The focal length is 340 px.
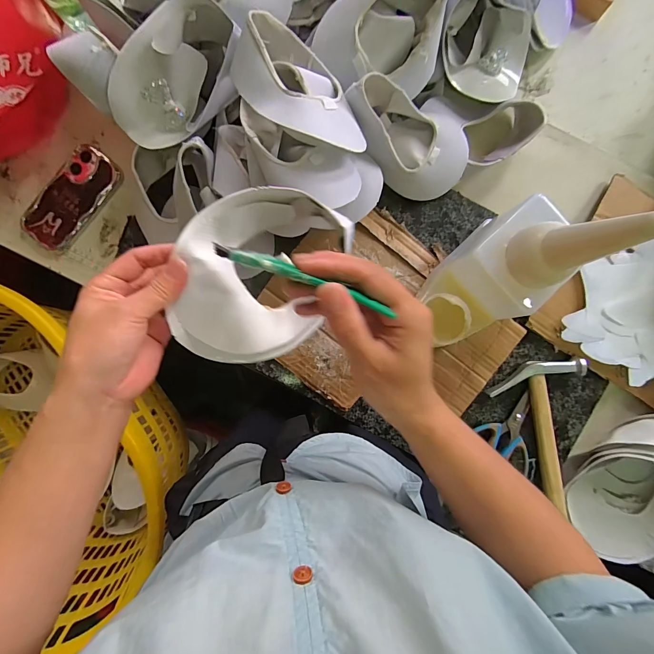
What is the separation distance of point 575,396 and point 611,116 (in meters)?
0.439

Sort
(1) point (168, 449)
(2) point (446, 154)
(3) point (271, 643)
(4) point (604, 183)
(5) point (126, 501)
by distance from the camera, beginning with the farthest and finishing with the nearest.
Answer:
1. (5) point (126, 501)
2. (1) point (168, 449)
3. (4) point (604, 183)
4. (2) point (446, 154)
5. (3) point (271, 643)

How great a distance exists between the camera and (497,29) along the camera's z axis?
45.9 centimetres

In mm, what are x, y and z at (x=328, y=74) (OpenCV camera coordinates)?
(1, -307, 415)

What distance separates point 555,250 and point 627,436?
0.334 meters

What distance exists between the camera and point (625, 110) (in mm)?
532

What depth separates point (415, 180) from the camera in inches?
18.18

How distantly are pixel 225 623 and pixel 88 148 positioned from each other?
2.065 ft

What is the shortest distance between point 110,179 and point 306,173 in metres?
0.343

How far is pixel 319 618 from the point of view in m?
0.194

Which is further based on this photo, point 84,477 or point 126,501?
point 126,501

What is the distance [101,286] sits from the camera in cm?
26.0

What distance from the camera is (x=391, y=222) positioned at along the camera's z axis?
0.503 meters

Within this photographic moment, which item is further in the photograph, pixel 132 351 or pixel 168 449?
pixel 168 449

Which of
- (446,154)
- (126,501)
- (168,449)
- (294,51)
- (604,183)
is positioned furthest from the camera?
(126,501)

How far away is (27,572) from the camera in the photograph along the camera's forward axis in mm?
228

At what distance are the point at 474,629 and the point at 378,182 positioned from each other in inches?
17.39

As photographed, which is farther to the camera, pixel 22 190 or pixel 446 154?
pixel 22 190

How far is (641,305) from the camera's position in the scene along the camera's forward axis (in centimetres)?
47.9

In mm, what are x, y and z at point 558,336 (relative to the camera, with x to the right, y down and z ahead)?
(340, 14, 502)

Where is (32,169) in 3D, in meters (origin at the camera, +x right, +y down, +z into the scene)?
(-0.464, -0.249, 0.538)

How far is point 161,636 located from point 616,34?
0.904 metres

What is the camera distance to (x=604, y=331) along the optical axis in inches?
19.37
